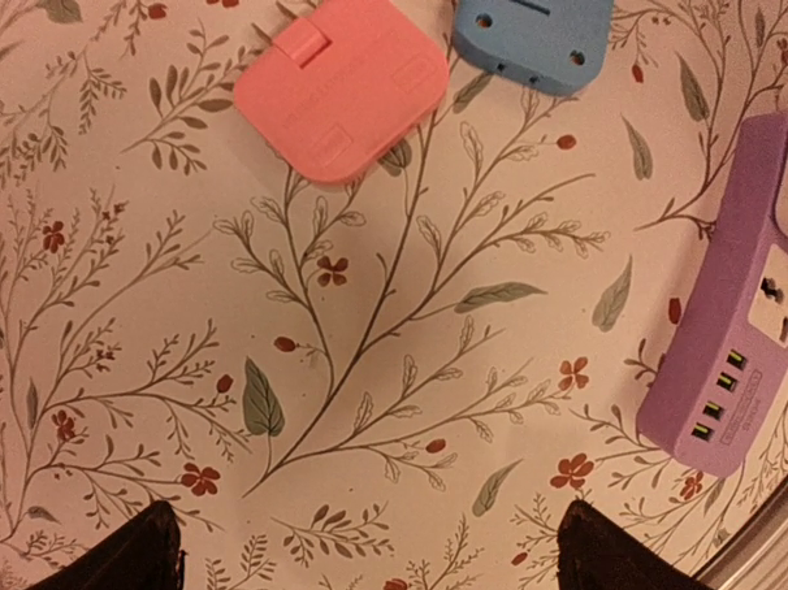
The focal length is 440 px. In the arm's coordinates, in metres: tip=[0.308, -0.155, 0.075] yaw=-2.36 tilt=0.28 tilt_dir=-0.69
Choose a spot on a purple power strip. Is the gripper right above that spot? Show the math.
Purple power strip: pixel (714, 390)
Spot straight below the gripper: (375, 410)
Gap right in the picture ≈ 0.130 m
Gap up in the picture ≈ 0.013 m
Picture right, in the arm's axes = (cos(yaw), sin(yaw)) = (cos(-2.36), sin(-2.36)) = (-0.710, -0.704)
Picture up, in the arm's axes = (-sin(yaw), cos(yaw)) = (0.704, -0.710)
Move = gap right · picture right + gap up · picture up = 0.130 · (-0.710, -0.704) + 0.013 · (0.704, -0.710) = (-0.083, -0.101) m
Target = tip + move = (0.308, -0.155) + (-0.083, -0.101) = (0.225, -0.256) m
Distance to move = √((-0.083)² + (-0.101)²) = 0.131 m
Lined up (within 0.02 m)? 0.131 ≥ 0.02, so no
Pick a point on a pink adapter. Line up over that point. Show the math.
Pink adapter: pixel (350, 77)
Spot straight below the gripper: (375, 410)
Gap right in the picture ≈ -0.008 m
Gap up in the picture ≈ 0.119 m
Picture right, in the arm's axes = (cos(yaw), sin(yaw)) = (cos(-2.36), sin(-2.36)) = (-0.710, -0.704)
Picture up, in the arm's axes = (-sin(yaw), cos(yaw)) = (0.704, -0.710)
Move = gap right · picture right + gap up · picture up = -0.008 · (-0.710, -0.704) + 0.119 · (0.704, -0.710) = (0.089, -0.079) m
Target = tip + move = (0.308, -0.155) + (0.089, -0.079) = (0.397, -0.234) m
Distance to move = √(0.089² + (-0.079)²) = 0.119 m
Lined up to begin with (within 0.02 m)? 0.119 ≥ 0.02, so no
